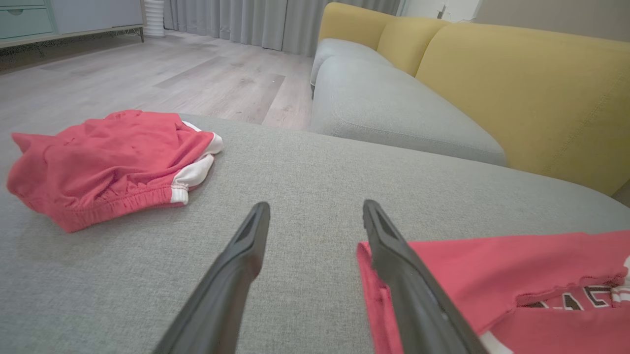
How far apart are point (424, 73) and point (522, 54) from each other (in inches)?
27.95

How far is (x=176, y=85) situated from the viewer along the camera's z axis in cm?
155.6

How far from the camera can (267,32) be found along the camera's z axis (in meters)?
3.315

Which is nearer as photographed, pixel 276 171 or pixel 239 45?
pixel 276 171

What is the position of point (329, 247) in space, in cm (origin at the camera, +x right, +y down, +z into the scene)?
(1.3, 5.6, 22.5)

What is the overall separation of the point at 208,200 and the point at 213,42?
140.21 inches

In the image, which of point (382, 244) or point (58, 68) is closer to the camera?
point (382, 244)

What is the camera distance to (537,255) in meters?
0.236

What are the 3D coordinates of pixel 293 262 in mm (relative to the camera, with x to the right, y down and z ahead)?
(-18, 65, 207)

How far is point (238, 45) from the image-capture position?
3144 mm

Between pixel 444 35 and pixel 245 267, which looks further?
pixel 444 35

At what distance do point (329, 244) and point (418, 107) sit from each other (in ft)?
2.276

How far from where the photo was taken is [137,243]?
196 millimetres

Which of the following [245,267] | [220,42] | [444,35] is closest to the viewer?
[245,267]

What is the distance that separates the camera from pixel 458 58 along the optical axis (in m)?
1.115

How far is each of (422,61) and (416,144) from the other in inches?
44.45

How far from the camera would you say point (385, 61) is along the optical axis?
68.14 inches

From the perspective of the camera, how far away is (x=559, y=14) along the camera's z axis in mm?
947

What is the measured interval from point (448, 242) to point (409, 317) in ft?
0.690

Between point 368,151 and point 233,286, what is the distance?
1.234ft

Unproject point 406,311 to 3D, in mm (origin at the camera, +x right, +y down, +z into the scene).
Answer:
(26, 35, 67)

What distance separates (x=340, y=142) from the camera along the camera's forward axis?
0.431 meters

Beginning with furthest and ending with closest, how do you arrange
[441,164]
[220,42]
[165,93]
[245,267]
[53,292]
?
[220,42] → [165,93] → [441,164] → [53,292] → [245,267]
